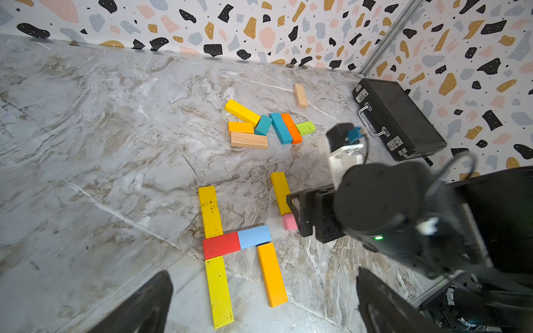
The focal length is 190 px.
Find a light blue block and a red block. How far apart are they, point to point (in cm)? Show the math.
Light blue block: pixel (256, 236), depth ~ 33.9 cm
Red block: pixel (224, 244), depth ~ 31.8 cm
Gap across the image ~ 5.3 cm
Depth gap = 33.9 - 31.8 = 2.1 cm
Distance = sqrt(gap across the image**2 + depth gap**2) = sqrt(5.3**2 + 2.1**2) = 5.7 cm
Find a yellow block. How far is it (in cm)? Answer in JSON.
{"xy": [276, 294], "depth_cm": 30.6}
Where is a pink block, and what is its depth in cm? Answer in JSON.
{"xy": [287, 219], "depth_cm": 37.3}
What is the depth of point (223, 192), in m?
0.374
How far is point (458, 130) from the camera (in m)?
0.609
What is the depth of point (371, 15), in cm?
65.2
